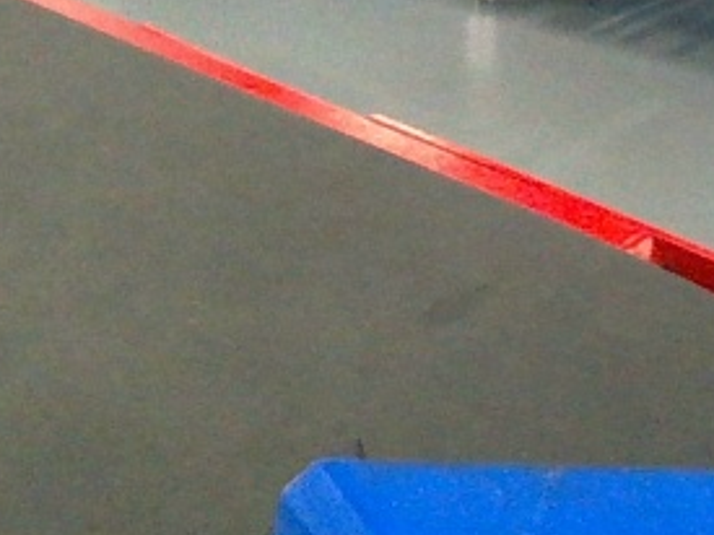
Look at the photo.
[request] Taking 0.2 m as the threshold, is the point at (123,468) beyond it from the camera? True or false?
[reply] True
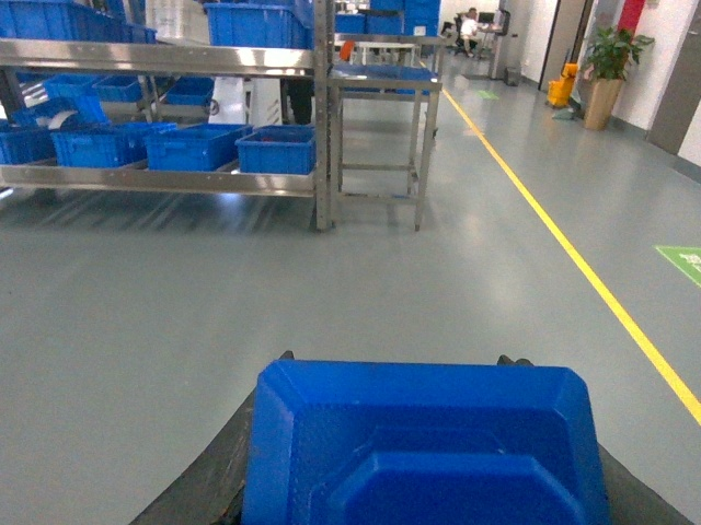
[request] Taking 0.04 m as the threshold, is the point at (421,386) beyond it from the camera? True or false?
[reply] True
